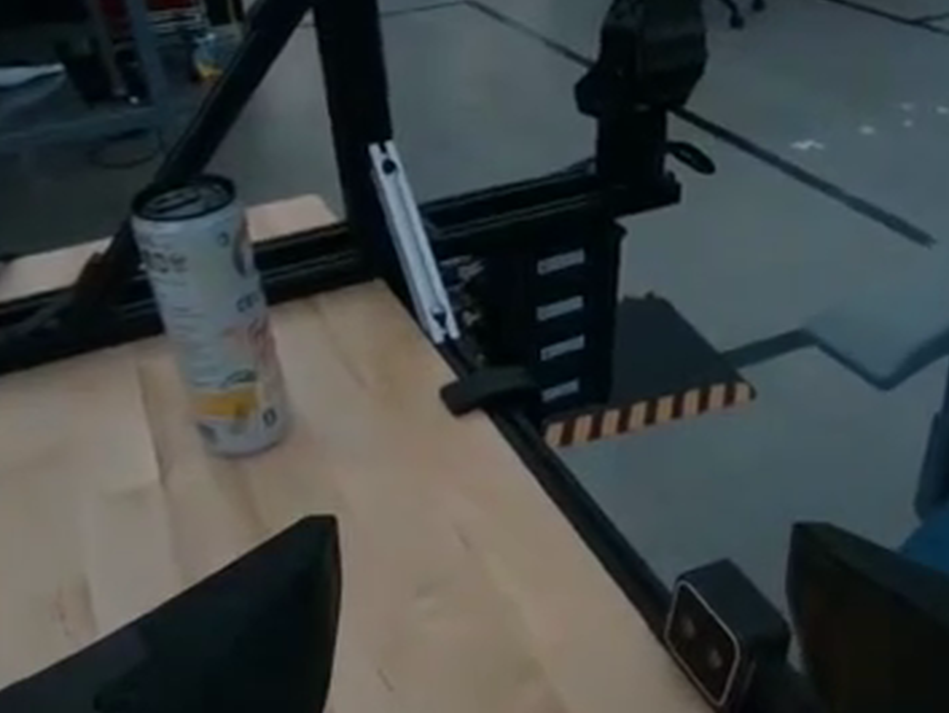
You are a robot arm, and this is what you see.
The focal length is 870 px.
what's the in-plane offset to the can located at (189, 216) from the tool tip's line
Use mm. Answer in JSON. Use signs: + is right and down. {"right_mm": -173, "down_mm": -1}
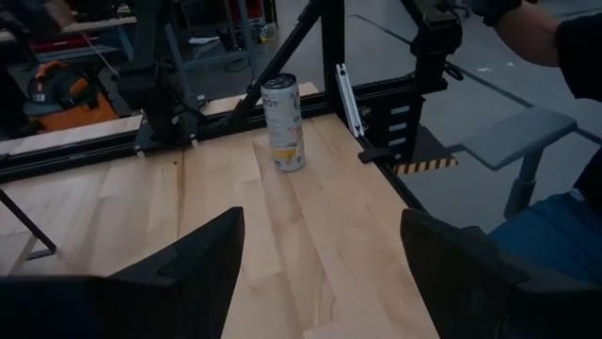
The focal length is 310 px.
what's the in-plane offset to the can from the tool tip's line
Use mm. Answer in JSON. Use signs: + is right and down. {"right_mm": -44, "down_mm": -5}
